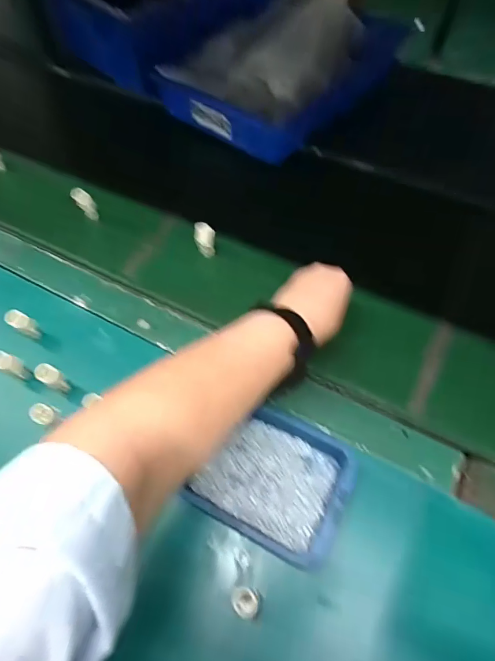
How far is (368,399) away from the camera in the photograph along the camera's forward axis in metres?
0.47

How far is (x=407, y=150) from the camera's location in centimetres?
76.2

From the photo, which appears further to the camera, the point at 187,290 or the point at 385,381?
the point at 187,290

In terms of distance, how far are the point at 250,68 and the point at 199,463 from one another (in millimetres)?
698

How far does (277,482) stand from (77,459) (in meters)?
0.24

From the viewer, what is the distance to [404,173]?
76.3cm

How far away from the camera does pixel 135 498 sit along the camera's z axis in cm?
24.8

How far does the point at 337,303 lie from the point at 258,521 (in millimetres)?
235

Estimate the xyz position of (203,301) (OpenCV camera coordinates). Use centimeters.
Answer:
(-6.4, -4.2, 60.0)

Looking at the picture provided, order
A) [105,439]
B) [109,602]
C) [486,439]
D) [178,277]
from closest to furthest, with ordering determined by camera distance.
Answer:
[109,602] < [105,439] < [178,277] < [486,439]

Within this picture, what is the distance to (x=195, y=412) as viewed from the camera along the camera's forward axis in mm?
275

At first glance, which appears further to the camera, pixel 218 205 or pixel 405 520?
pixel 218 205

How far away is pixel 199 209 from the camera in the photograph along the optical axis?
800 millimetres

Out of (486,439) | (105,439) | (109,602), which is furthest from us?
(486,439)

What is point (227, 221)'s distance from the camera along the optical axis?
820 millimetres

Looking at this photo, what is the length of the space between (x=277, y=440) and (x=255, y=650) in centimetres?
20.3

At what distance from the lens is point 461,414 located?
703 mm

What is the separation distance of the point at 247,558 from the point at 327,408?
17.1 centimetres

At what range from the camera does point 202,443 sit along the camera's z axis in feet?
0.94

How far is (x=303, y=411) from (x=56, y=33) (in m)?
0.90

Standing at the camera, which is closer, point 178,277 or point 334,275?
point 334,275

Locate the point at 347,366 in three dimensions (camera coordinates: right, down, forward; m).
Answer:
(0.123, 0.044, 0.511)

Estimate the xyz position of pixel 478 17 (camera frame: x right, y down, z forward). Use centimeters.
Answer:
(94.8, -128.2, 172.2)
